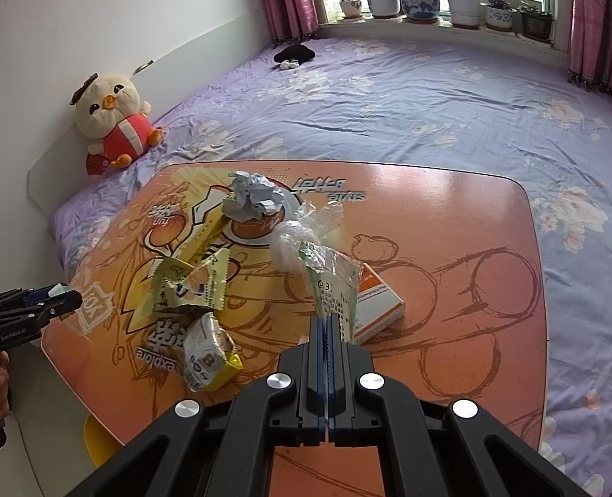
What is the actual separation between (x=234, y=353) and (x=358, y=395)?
0.531 feet

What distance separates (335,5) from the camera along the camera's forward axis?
1.45m

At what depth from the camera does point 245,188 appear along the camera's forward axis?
0.973 feet

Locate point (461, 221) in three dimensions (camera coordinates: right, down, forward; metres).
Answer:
(0.147, -0.026, 0.255)

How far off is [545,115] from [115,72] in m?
1.86

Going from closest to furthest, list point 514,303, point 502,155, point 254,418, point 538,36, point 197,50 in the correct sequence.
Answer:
point 254,418 → point 514,303 → point 502,155 → point 538,36 → point 197,50

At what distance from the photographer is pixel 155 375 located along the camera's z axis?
0.23m

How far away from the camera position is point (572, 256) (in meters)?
0.42

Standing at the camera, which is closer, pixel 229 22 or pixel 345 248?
pixel 345 248

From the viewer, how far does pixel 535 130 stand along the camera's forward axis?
692mm

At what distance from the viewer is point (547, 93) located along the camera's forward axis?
2.600ft

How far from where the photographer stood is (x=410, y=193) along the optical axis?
29.5 cm

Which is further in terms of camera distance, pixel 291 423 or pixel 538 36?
pixel 538 36

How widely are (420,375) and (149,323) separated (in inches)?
9.97

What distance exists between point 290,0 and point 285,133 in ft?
4.06

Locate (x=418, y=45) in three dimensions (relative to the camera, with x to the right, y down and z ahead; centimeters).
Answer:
(58.0, -109.3, 123.6)

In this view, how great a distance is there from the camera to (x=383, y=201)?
297 mm

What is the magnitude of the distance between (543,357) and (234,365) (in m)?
0.23

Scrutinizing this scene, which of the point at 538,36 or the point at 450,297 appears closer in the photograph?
the point at 450,297

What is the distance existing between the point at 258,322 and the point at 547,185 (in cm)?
75.2

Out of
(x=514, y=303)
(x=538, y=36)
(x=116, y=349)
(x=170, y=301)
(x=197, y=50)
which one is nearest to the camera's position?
(x=514, y=303)

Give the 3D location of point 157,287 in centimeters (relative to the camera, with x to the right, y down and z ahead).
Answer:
(-13.7, 3.6, 24.8)

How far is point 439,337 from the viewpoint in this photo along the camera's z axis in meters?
0.19
